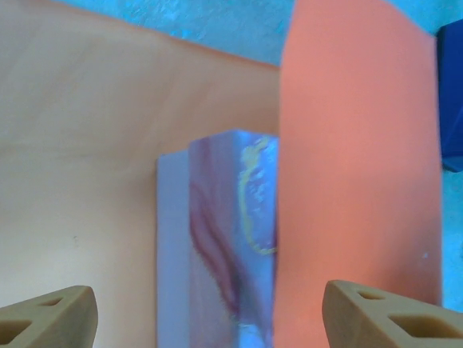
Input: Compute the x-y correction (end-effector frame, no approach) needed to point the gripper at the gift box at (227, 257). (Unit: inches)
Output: Right 0.2 in; up 0.2 in
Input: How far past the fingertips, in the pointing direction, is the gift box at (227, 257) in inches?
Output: 0.6 in
